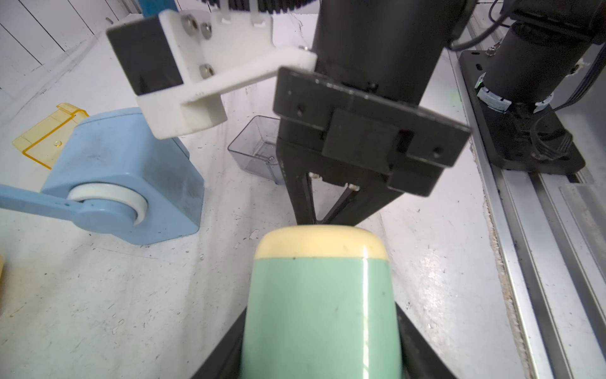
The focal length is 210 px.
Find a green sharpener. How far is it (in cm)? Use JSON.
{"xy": [321, 311], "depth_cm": 6.4}
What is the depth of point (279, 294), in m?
0.07
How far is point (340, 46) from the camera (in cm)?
8.1
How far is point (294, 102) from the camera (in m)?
0.07
